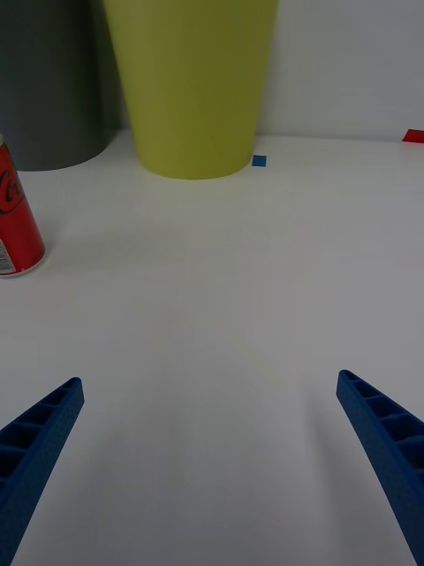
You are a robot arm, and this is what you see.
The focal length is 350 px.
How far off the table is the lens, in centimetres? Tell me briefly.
It's 19.0 cm up.
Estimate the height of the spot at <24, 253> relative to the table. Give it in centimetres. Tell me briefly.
Its height is 2.1 cm.
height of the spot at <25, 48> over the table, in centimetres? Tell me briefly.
Its height is 13.3 cm.
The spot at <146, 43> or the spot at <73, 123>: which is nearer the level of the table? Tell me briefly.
It's the spot at <73, 123>.
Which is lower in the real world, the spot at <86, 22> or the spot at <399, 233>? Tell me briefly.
The spot at <399, 233> is lower.
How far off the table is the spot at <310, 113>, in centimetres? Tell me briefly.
Its height is 3.5 cm.
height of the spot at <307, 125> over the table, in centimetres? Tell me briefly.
It's 1.8 cm up.
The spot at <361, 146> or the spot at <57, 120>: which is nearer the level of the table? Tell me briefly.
The spot at <361, 146> is lower.
